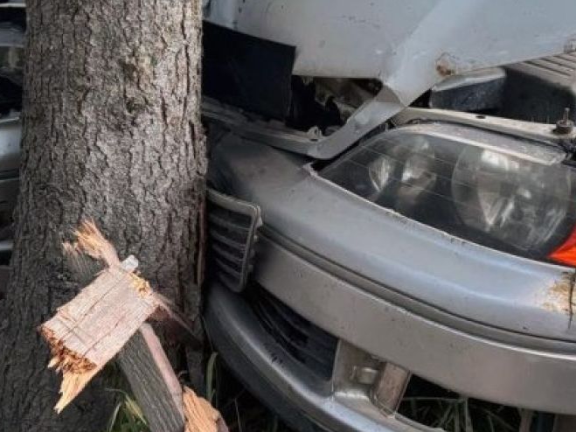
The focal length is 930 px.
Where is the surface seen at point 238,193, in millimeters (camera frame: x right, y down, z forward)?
(-108, -49, 2005)

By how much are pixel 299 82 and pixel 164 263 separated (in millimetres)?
504

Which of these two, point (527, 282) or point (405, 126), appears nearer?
point (527, 282)

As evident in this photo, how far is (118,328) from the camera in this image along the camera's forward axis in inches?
65.1

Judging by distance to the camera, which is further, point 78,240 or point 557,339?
point 78,240

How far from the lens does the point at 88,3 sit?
186 centimetres

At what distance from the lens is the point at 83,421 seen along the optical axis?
2101 millimetres

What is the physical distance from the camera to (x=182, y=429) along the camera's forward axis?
1.74 metres

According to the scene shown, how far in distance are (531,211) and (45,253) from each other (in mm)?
1041

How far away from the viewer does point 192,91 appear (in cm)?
199

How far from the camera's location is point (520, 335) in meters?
1.54

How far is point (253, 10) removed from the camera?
6.65ft

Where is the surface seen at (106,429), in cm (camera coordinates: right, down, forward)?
(-40, 47, 210)

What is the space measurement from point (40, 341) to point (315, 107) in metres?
0.81

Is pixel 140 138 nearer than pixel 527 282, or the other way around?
pixel 527 282

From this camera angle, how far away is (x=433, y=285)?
63.0 inches

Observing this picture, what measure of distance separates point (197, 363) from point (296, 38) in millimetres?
759

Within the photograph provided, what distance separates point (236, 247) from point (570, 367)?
2.37 ft

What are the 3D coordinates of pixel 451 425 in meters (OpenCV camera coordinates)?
(0.35, 0.44, 2.05)

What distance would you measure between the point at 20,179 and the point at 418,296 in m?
0.99

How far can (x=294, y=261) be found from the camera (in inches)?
70.7
